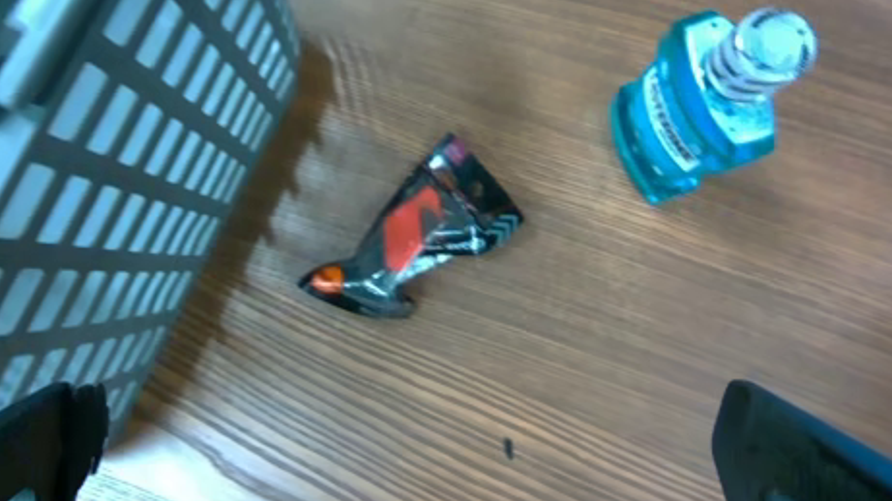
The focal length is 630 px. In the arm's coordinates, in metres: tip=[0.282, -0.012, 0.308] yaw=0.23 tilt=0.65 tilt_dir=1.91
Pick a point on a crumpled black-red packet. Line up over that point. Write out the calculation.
Crumpled black-red packet: at (413, 233)
Going straight down, the gripper lands at: (443, 341)
Error right in the image ≈ -0.017 m
Error up in the image ≈ 0.067 m
Image right, in the arm's axes = (cos(yaw), sin(yaw)) = (cos(0.23), sin(0.23)) = (0.974, 0.228)
Image up, in the arm's axes = (-sin(yaw), cos(yaw)) = (-0.228, 0.974)
Move = error right · image right + error up · image up = -0.017 · (0.974, 0.228) + 0.067 · (-0.228, 0.974) = (-0.032, 0.061) m
Goal = tip + move = (0.282, -0.012) + (-0.032, 0.061) = (0.250, 0.049) m
Length of the move = √((-0.032)² + 0.061²) = 0.069 m
Lined up already (within 0.02 m)? 0.069 ≥ 0.02, so no
